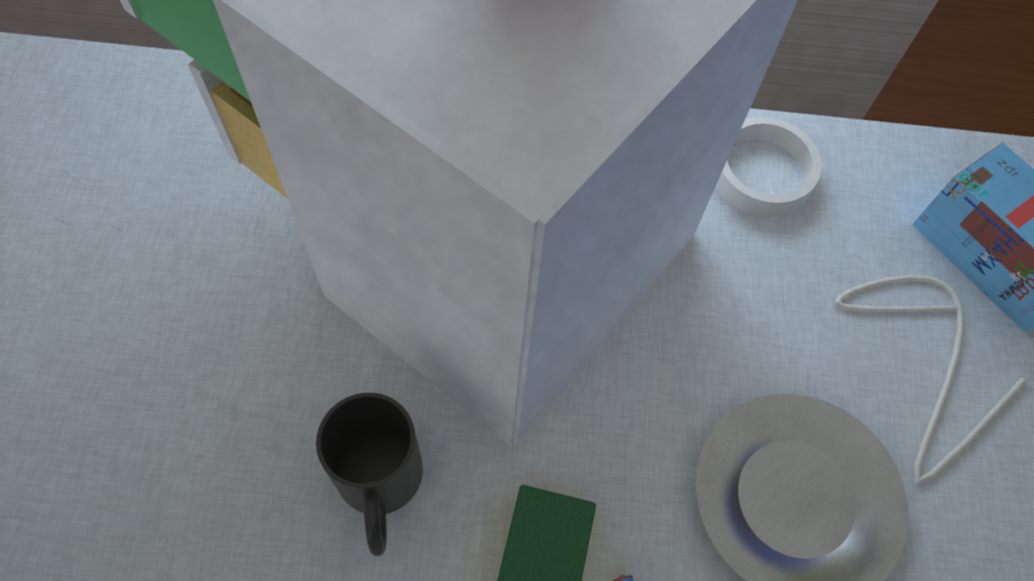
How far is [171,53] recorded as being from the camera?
80.9cm

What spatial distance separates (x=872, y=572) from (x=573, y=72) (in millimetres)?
432

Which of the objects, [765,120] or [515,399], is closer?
[515,399]

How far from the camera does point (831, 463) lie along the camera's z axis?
2.135 feet

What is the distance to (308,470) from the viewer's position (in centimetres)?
63.8

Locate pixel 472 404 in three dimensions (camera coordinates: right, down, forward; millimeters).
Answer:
(-33, 85, 639)

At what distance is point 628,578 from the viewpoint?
599mm

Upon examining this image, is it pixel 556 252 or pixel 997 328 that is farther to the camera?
pixel 997 328

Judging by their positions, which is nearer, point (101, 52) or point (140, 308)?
point (140, 308)

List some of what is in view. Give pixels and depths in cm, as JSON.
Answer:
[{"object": "plate", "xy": [800, 493], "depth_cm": 64.0}]

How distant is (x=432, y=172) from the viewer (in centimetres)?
38.7

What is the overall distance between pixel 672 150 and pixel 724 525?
296 millimetres

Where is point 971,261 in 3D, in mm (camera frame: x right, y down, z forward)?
(381, -25, 718)

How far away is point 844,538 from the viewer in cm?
62.6

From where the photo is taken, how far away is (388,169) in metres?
0.42

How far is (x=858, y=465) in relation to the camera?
0.65 metres

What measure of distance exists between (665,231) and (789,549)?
248 millimetres

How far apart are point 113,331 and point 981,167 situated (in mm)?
709
